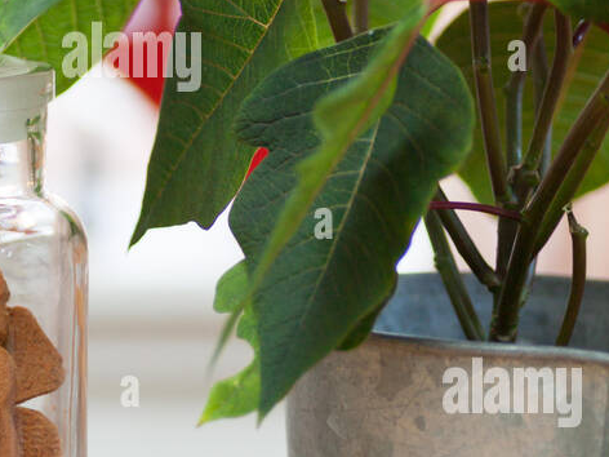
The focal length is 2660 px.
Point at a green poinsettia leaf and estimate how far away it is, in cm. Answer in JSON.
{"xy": [341, 187], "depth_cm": 62.7}
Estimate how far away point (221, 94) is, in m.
0.685
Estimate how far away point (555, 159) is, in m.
0.696
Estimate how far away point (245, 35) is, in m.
0.685
